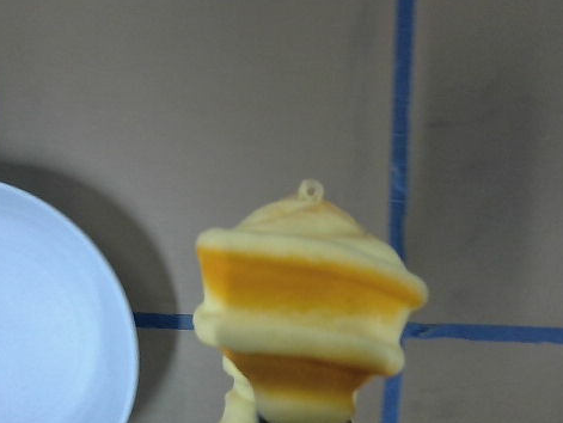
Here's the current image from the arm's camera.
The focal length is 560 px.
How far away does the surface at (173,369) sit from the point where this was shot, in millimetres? 345 millimetres.
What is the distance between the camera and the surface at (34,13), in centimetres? 31.0 centimetres.
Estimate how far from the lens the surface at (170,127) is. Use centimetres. 31.8 centimetres.
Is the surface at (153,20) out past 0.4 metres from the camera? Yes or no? No.
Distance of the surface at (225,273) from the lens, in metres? 0.129 metres.
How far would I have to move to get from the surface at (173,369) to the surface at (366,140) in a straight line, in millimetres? 183 millimetres.
